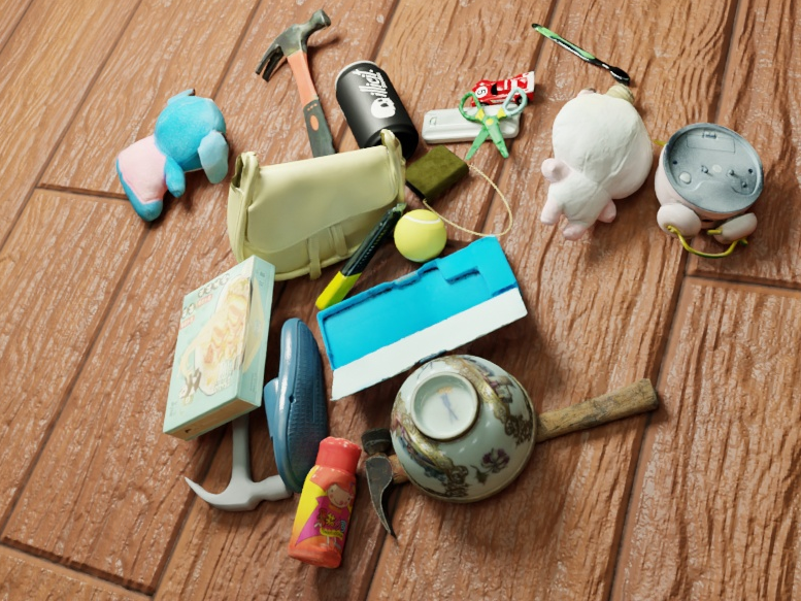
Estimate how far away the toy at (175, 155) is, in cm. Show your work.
Endpoints: (119, 181), (224, 121)
Actual size ~ 17.8 cm
Size in the image = sqrt((224 - 119)**2 + (181 - 121)**2) = 121 px
Focal length ~ 950 px
Distance from the camera = focal length * actual size / size in the image = 950 * 17.8 / 121 = 139.8 cm
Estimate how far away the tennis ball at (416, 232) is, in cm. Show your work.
Endpoints: (420, 208), (420, 263)
Actual size ~ 6.8 cm
Size in the image = 263 - 208 = 55 px
Distance from the camera = focal length * actual size / size in the image = 950 * 6.8 / 55 = 117.5 cm
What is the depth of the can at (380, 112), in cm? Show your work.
Endpoints: (358, 60), (407, 159)
Actual size ~ 15.0 cm
Size in the image = sqrt((407 - 358)**2 + (159 - 60)**2) = 110 px
Distance from the camera = focal length * actual size / size in the image = 950 * 15.0 / 110 = 129.5 cm
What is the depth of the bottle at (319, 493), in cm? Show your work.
Endpoints: (340, 438), (312, 565)
Actual size ~ 14.3 cm
Size in the image = sqrt((340 - 312)**2 + (565 - 438)**2) = 130 px
Distance from the camera = focal length * actual size / size in the image = 950 * 14.3 / 130 = 104.5 cm
